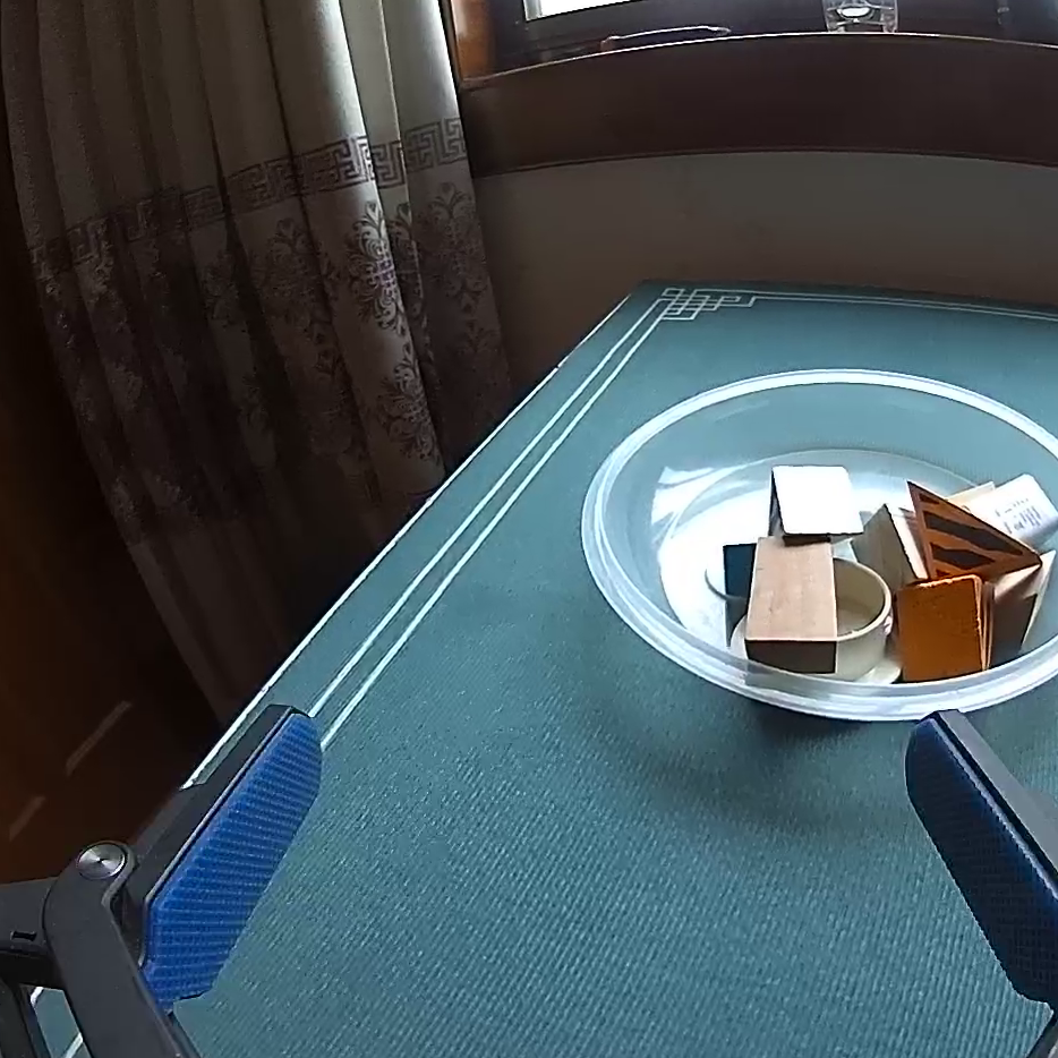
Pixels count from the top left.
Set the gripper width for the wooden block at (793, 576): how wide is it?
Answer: 2.8 cm
